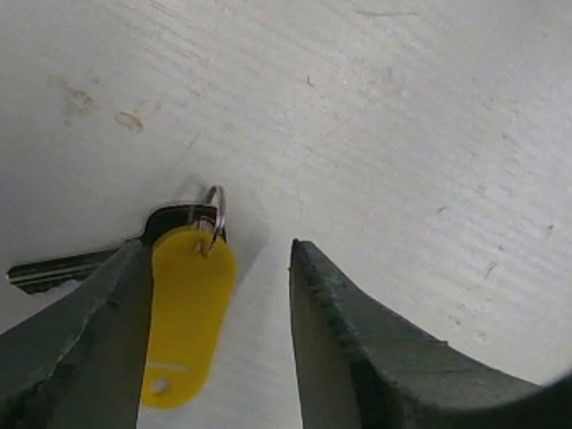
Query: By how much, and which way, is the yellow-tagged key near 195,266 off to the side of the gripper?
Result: 0.7 cm to the left.
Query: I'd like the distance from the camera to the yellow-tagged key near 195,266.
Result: 15.9 cm.
